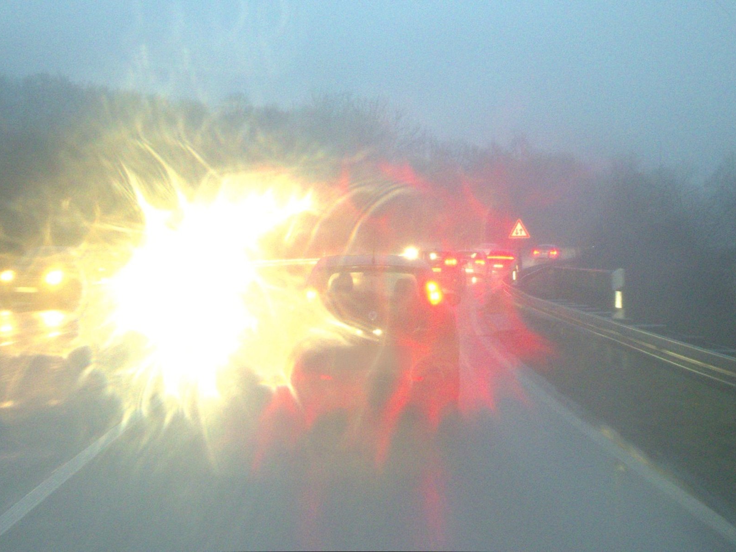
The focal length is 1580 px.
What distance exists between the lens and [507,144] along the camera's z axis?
60329mm

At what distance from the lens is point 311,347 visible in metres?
13.7

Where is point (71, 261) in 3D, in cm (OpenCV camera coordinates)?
(-721, -35, 3822)

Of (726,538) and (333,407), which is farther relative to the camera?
(333,407)

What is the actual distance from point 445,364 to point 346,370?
0.86 meters

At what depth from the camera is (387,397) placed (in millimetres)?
13692

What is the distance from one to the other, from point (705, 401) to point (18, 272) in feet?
86.4

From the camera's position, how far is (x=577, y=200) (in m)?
60.2

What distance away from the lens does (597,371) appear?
17.9 meters

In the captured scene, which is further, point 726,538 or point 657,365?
point 657,365

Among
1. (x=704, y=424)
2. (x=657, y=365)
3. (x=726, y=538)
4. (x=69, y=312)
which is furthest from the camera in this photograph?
(x=69, y=312)

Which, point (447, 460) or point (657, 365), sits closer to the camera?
point (447, 460)

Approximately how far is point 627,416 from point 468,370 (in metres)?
1.66

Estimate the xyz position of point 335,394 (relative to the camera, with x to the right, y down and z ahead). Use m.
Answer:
(-0.28, 1.02, 13.70)

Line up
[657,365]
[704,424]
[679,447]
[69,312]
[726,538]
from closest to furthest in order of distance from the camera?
[726,538]
[679,447]
[704,424]
[657,365]
[69,312]

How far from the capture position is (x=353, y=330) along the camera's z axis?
44.9ft

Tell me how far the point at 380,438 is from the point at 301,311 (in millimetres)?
1288

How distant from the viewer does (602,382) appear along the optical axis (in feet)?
56.5

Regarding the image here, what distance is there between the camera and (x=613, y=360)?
1735 cm

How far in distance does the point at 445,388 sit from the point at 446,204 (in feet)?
155

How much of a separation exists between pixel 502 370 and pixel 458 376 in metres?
0.40

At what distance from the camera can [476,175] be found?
60.7m

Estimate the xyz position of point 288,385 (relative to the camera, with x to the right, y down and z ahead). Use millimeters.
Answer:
(-694, 946, 13694)
